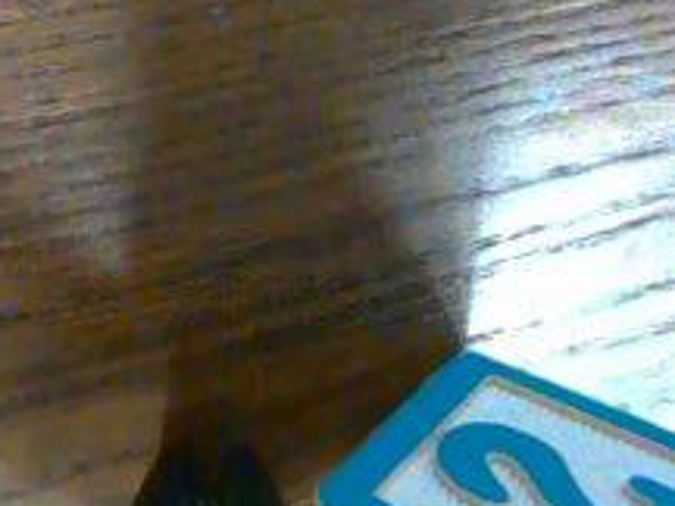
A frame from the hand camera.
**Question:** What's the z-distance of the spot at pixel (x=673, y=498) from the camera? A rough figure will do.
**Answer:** Roughly 9 centimetres from the viewpoint.

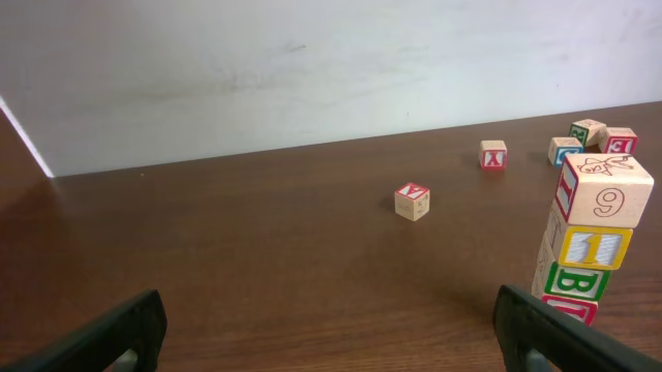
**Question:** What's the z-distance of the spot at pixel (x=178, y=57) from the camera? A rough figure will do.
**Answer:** Roughly 55 centimetres from the viewpoint.

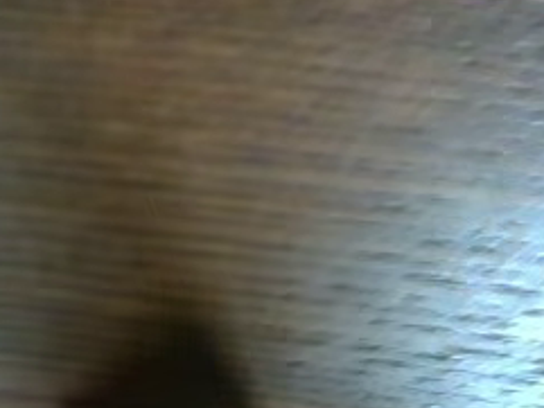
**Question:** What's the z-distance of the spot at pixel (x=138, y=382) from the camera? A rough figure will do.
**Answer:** Roughly 9 centimetres from the viewpoint.

